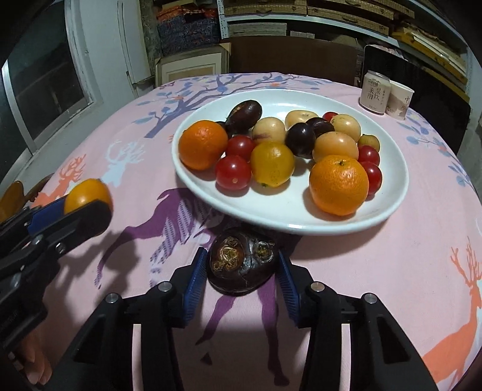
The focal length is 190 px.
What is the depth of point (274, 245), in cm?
11.3
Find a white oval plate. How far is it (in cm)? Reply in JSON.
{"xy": [286, 208], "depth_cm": 14.3}
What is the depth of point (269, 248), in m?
0.110
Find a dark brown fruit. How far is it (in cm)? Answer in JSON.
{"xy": [243, 257], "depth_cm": 10.6}
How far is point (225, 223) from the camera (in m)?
0.148
